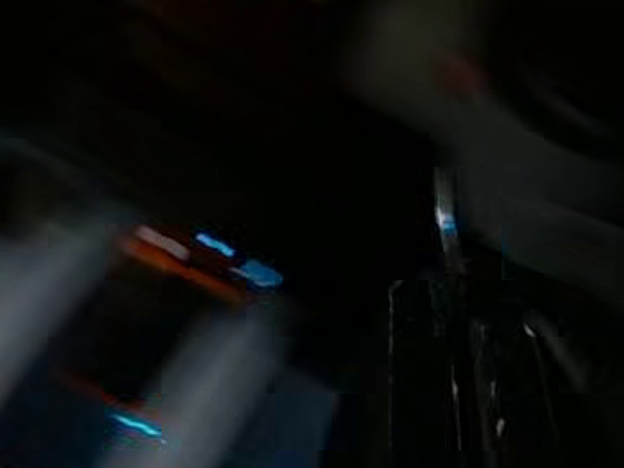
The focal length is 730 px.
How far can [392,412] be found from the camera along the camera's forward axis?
7.7 centimetres

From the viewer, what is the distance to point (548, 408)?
0.075 meters

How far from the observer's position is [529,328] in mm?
87

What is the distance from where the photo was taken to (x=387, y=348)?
0.282ft

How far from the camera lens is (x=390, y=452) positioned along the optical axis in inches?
2.85

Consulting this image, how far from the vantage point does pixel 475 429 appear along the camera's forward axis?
0.074 meters
